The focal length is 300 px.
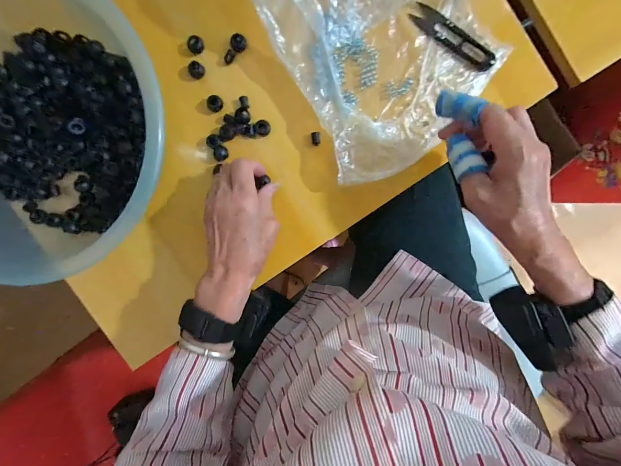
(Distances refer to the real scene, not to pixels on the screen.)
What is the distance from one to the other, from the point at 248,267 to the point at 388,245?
243 mm

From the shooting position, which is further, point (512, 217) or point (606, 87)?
point (606, 87)

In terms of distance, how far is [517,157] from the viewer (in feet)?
0.76

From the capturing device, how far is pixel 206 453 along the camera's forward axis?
0.27 meters

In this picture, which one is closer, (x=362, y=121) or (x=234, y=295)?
(x=234, y=295)

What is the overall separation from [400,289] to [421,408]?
0.21m

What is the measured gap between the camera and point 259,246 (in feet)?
0.95

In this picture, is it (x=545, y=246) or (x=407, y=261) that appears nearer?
(x=545, y=246)

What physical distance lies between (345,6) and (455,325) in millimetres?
356

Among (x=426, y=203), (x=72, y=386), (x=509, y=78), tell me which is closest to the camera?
(x=509, y=78)

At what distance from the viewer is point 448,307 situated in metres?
0.35

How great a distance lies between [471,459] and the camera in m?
0.16

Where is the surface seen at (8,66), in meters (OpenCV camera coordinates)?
(-0.326, -0.179, 0.325)

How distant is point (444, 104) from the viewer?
0.867ft

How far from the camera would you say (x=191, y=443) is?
0.26 metres

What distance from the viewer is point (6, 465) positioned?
50.6 centimetres

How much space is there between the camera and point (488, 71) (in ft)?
1.05

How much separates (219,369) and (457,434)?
0.664ft

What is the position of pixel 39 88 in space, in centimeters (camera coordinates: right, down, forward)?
(-29.3, -15.7, 32.6)

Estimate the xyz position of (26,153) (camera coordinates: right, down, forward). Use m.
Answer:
(-0.324, -0.090, 0.343)

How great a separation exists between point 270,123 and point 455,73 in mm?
208

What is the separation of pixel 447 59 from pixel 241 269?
309 millimetres

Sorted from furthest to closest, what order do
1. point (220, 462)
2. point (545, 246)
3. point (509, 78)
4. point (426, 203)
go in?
point (426, 203)
point (509, 78)
point (220, 462)
point (545, 246)
